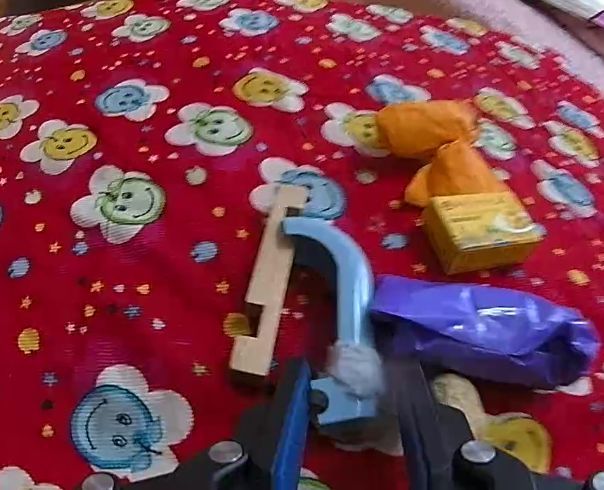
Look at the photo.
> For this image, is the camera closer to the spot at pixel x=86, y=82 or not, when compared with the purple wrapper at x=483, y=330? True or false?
false
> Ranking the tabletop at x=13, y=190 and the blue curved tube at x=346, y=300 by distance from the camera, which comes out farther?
tabletop
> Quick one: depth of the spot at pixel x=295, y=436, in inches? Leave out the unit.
3.5
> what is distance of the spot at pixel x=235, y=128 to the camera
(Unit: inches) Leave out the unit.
7.5
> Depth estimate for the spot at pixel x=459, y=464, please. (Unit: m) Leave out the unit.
0.070
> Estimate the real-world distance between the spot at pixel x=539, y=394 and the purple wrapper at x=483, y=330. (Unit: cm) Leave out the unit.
4.1
